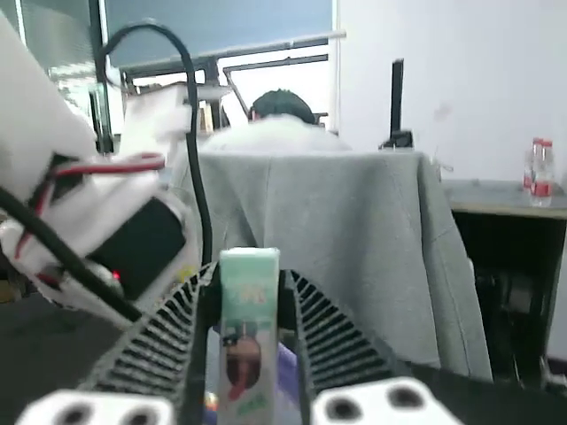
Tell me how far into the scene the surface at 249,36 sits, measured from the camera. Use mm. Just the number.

2253

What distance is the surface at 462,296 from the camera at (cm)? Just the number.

52.6

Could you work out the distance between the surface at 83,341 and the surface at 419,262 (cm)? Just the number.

42.9

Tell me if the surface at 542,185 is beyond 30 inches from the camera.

Yes.

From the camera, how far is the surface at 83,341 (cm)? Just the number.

47.4

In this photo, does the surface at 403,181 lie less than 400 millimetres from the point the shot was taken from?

No.

